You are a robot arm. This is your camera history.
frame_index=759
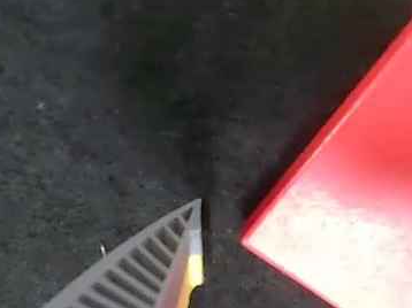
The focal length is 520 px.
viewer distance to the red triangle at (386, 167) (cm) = 11
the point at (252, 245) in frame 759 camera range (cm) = 13
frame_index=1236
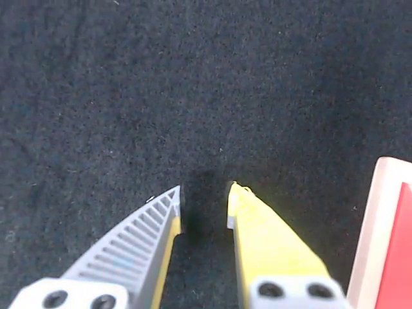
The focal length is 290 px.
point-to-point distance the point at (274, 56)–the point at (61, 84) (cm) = 10
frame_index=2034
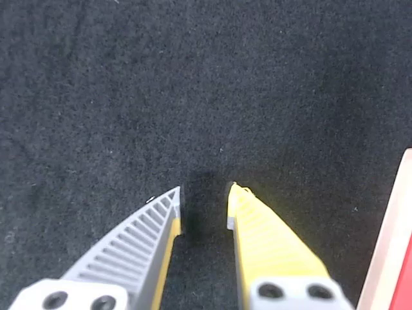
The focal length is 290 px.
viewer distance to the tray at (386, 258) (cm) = 14
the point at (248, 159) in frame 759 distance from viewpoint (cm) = 13
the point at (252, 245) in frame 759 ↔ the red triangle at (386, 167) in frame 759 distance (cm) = 4
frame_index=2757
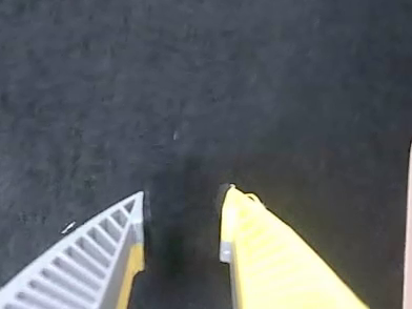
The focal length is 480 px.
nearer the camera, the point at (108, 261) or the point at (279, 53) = point at (108, 261)
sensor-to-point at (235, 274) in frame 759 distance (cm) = 14
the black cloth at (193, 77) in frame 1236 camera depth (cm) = 14
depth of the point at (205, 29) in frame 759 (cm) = 12
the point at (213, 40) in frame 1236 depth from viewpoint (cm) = 14
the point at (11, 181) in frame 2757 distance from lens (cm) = 14
